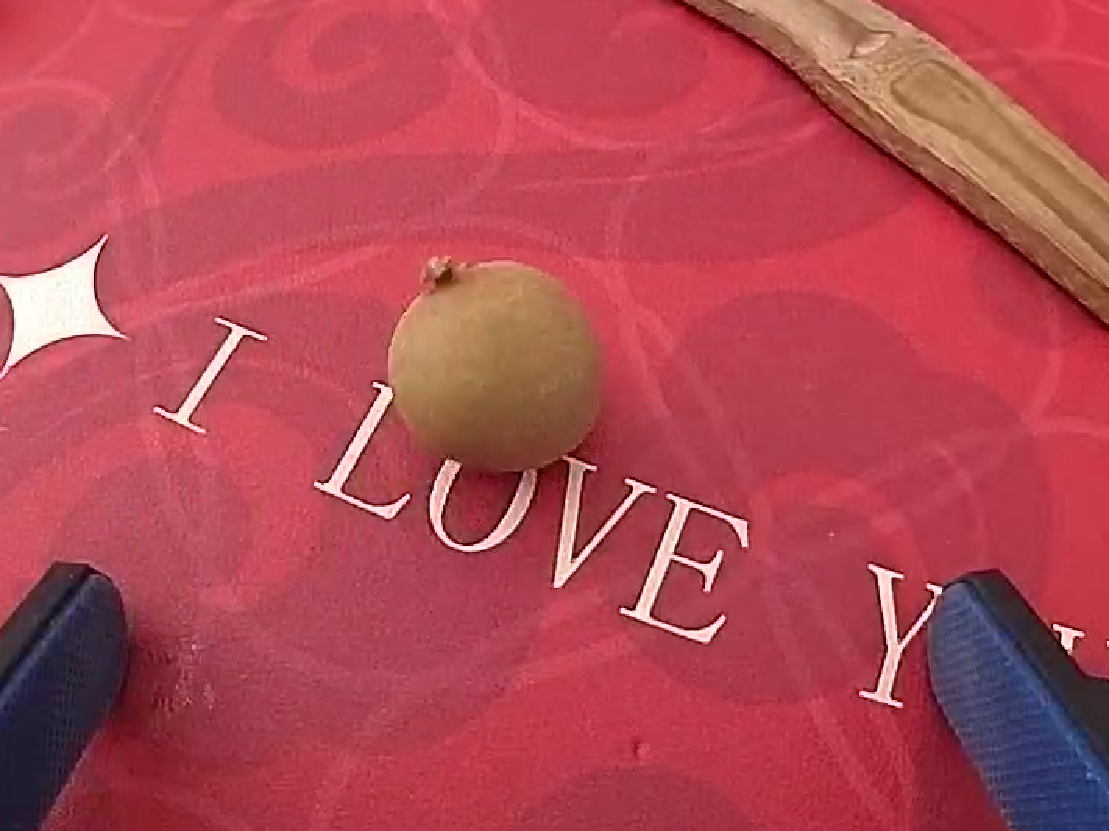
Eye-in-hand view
Looking at the picture, what's the actual width of the brown-green kiwi at column 492, row 348? A rough figure will do.
25 millimetres

Kindly provide the distance between the long wooden stick at column 1045, row 208 and the brown-green kiwi at column 492, row 348. A rough figure will do.
98 millimetres

Quick one: the brown-green kiwi at column 492, row 348 or the long wooden stick at column 1045, row 208, which is farther out from the camera?
the long wooden stick

